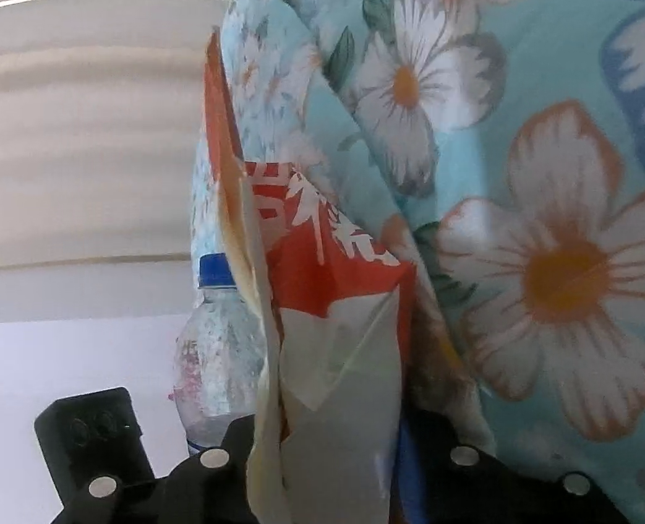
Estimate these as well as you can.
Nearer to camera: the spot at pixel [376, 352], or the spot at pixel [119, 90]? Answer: In the comparison between the spot at pixel [376, 352] and the spot at pixel [119, 90], the closer to the camera is the spot at pixel [376, 352].
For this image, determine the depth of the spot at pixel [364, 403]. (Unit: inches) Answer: The depth of the spot at pixel [364, 403] is 3.4 inches.
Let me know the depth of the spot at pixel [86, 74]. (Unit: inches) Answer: From where the picture was taken, the spot at pixel [86, 74] is about 35.7 inches away.
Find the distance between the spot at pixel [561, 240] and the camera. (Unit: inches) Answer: The camera's distance to the spot at pixel [561, 240] comes out to 3.2 inches.
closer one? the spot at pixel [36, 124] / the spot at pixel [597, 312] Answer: Between the spot at pixel [36, 124] and the spot at pixel [597, 312], the lens is nearest to the spot at pixel [597, 312].
